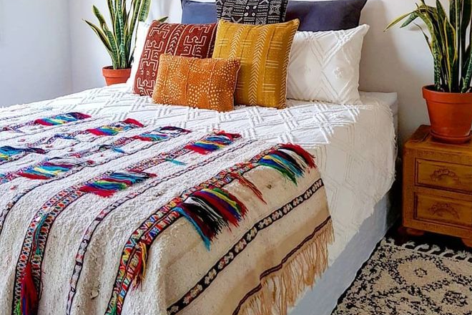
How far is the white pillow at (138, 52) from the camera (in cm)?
321.3
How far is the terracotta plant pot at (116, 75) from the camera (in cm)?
366.4
